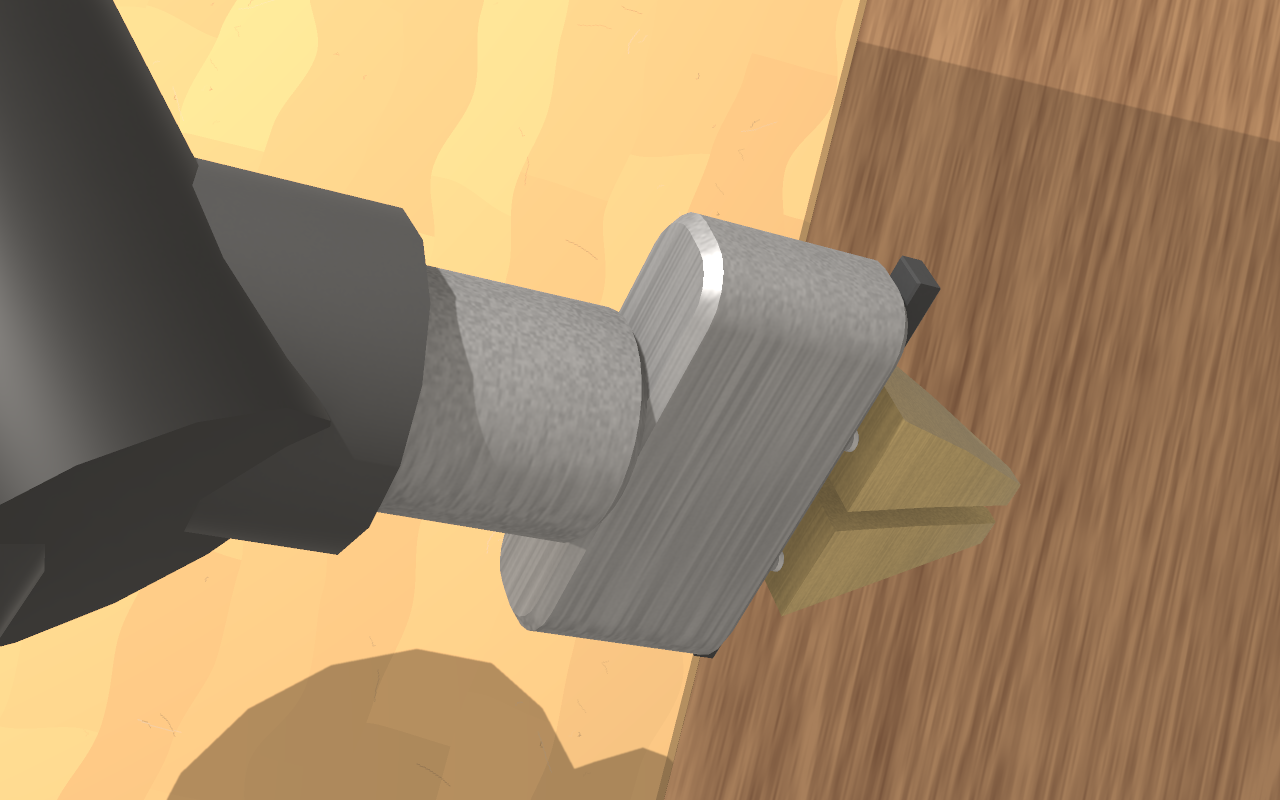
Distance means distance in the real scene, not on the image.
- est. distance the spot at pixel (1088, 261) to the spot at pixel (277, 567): 104.5 centimetres.
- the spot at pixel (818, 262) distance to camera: 39.1 centimetres.
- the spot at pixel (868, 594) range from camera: 141.8 centimetres.
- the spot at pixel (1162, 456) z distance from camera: 144.1 centimetres.
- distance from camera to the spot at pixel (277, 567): 53.7 centimetres.
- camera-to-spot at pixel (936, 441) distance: 41.4 centimetres.
